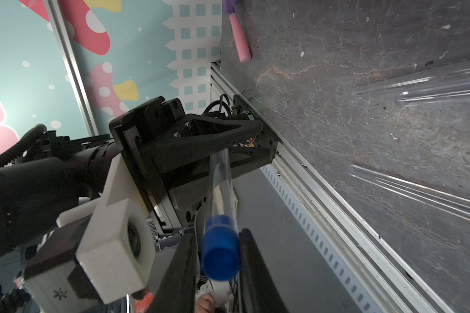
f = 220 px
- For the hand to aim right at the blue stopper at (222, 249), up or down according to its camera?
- up
